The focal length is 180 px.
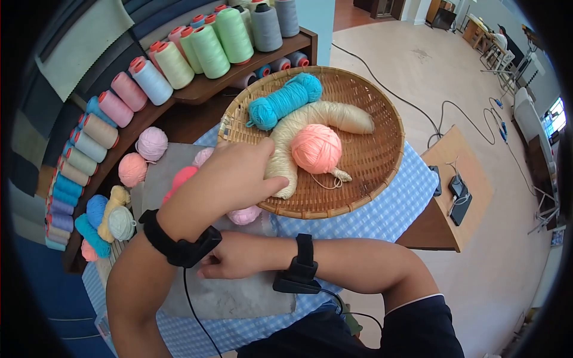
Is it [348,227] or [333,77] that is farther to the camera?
[333,77]

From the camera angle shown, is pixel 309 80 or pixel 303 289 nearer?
pixel 303 289

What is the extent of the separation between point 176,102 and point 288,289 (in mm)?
427

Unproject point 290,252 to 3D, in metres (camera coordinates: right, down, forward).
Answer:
(-0.001, 0.101, 0.227)

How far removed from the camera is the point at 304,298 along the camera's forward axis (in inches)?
10.26

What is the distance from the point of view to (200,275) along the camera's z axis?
22.8 centimetres

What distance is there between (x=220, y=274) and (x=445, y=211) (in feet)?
2.288

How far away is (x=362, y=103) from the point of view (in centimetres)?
33.5

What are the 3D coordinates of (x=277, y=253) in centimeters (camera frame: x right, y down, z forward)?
(-1.8, 10.3, 22.6)

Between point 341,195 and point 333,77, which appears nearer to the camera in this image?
point 341,195

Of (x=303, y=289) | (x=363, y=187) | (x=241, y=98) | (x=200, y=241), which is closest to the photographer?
(x=200, y=241)

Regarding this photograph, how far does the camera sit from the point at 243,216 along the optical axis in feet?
0.857

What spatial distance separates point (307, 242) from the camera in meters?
0.247

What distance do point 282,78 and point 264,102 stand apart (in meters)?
0.088

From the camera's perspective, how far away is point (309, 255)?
227mm

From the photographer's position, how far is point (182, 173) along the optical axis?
0.260 meters

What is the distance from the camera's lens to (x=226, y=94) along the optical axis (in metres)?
0.415

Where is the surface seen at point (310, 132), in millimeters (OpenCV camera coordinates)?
(29, -65, 272)

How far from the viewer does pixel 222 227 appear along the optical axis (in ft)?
1.013

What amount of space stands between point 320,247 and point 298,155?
139mm

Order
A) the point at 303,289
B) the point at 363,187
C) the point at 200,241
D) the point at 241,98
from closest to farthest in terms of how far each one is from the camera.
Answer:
1. the point at 200,241
2. the point at 303,289
3. the point at 363,187
4. the point at 241,98

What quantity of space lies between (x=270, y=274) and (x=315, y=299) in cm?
9.0

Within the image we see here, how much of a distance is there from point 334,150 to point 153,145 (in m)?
0.364
